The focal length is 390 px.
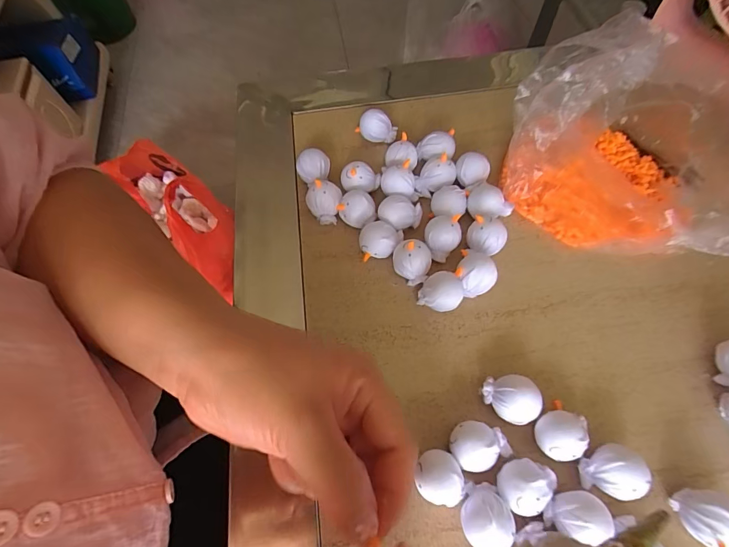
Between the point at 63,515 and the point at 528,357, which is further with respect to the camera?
the point at 528,357

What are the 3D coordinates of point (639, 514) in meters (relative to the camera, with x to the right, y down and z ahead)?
(0.147, 0.129, 0.206)

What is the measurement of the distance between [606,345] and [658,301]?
0.172 feet

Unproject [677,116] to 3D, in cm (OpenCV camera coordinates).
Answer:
(22.0, -11.0, 27.0)

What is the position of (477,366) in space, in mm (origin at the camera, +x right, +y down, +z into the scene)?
(72, 59, 246)

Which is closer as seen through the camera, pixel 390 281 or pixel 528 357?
pixel 528 357

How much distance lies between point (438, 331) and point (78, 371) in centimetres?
20.2

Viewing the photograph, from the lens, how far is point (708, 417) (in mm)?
227

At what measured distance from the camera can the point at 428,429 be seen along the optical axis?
0.758 ft

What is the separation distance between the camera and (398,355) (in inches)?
9.89

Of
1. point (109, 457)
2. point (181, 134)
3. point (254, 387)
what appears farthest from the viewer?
point (181, 134)

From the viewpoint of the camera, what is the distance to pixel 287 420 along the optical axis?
5.76 inches

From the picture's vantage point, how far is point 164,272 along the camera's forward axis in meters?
0.203

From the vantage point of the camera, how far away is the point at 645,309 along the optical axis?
0.847ft

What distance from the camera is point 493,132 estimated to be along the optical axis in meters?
0.329

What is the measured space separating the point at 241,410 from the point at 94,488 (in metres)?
0.081

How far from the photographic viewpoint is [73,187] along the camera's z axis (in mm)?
240

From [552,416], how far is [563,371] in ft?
0.126

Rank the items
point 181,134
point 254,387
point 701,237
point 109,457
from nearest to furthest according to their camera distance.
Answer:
point 254,387 < point 109,457 < point 701,237 < point 181,134

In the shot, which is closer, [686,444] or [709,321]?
[686,444]

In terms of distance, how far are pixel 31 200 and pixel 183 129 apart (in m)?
1.439

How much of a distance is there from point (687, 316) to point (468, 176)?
0.567 ft

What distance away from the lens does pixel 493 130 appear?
32.9 cm
